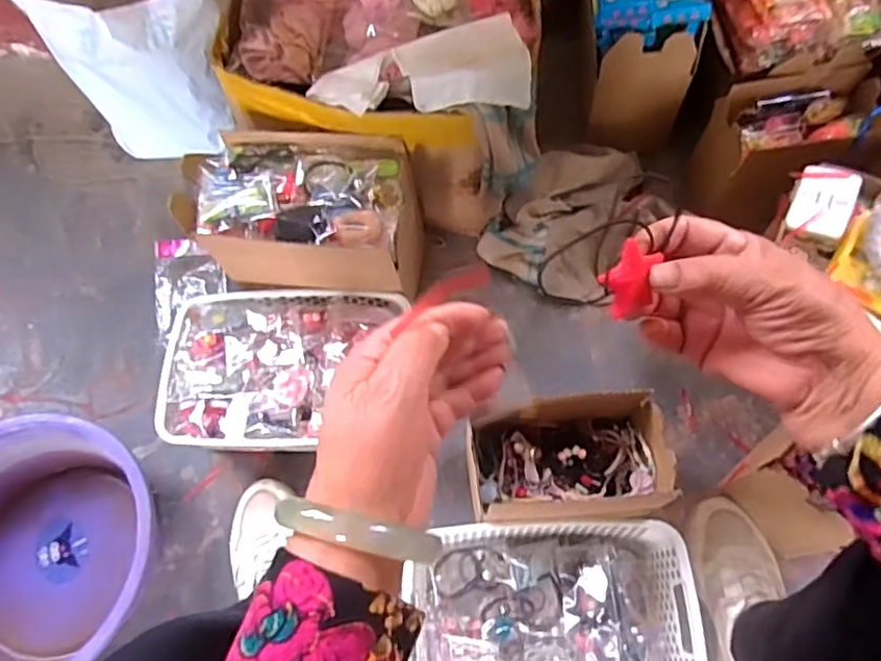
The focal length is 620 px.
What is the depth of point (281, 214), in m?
0.68
